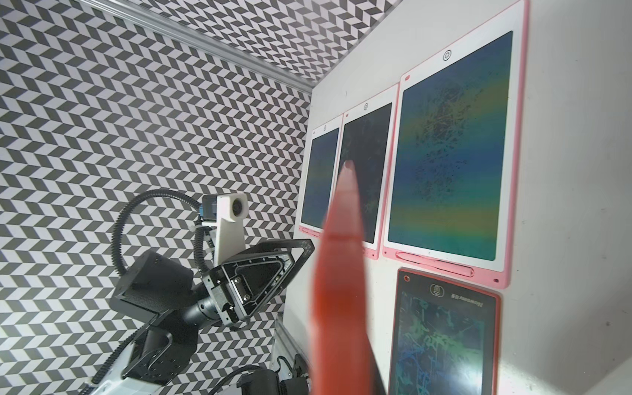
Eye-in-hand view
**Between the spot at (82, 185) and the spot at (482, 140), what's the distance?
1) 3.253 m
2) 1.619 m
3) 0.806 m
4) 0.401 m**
3

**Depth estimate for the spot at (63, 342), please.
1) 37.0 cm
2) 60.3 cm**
2

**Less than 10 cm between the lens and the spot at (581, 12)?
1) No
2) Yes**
1

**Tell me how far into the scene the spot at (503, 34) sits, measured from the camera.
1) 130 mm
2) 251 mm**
2

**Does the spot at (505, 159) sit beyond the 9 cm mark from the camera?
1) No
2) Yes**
2

